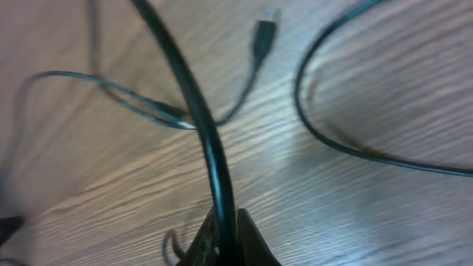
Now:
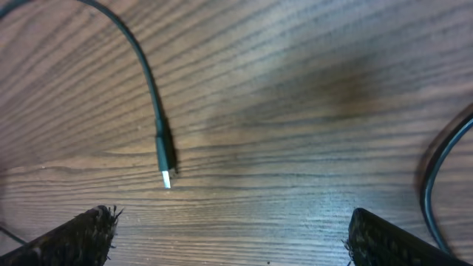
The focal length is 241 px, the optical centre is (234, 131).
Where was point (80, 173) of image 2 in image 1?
[68, 210]
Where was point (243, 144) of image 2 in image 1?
[149, 163]
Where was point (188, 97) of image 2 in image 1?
[116, 142]
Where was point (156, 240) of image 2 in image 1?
[120, 247]
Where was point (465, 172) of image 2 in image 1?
[252, 149]
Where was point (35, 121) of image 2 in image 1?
[38, 181]
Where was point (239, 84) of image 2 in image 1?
[138, 129]
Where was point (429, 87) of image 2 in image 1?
[218, 108]
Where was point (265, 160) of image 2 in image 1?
[162, 170]
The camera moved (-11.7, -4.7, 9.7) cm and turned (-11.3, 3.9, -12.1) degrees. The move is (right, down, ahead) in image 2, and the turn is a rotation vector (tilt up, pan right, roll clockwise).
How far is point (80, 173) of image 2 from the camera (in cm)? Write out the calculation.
Same point in image 1: (68, 210)
Lens distortion: small
Without the rotation = (68, 210) rotated by (11.3, -3.9, 12.1) degrees = (40, 125)
Disparity in y = 125 − 173 = -48 px
Pixels from centre = 125 − 131 = -6 px
Depth = (focal length × move down − pixels from centre × move ahead) ÷ disparity = (241 × (-4.7) − (-6) × 9.7) ÷ (-48) = (-1132.7 − (-58.2)) ÷ (-48) = -1074.5 ÷ (-48) = 22.4 cm
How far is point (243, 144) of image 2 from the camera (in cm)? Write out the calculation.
Same point in image 1: (149, 163)
Lens distortion: small
Without the rotation = (149, 163) rotated by (11.3, -3.9, 12.1) degrees = (130, 95)
Disparity in x = 130 − 243 = -113 px
Pixels from centre = 130 − 234 = -104 px
Depth = (focal length × move right − pixels from centre × move ahead) ÷ disparity = (241 × (-11.7) − (-104) × 9.7) ÷ (-113) = (-2819.7 − (-1008.8)) ÷ (-113) = -1810.9 ÷ (-113) = 16.0 cm
